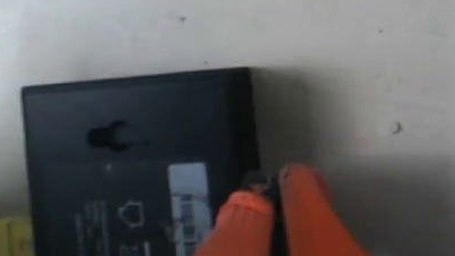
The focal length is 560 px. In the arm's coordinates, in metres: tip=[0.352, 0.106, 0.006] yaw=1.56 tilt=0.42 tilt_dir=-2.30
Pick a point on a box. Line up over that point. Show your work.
Box: pixel (136, 187)
Spot straight below the gripper: (309, 178)
Offset right in the image ≈ -0.033 m
Offset up in the image ≈ 0.003 m
Image right, in the arm's axes = (cos(yaw), sin(yaw)) = (cos(1.56), sin(1.56)) = (0.011, 1.000)
Image up, in the arm's axes = (-sin(yaw), cos(yaw)) = (-1.000, 0.011)
Move = offset right × image right + offset up × image up = -0.033 × (0.011, 1.000) + 0.003 × (-1.000, 0.011) = (-0.003, -0.033) m
Goal = tip + move = (0.352, 0.106) + (-0.003, -0.033) = (0.349, 0.073) m
Distance to move = √((-0.003)² + (-0.033)²) = 0.033 m
Lined up to begin with (within 0.02 m)? 0.033 ≥ 0.02, so no
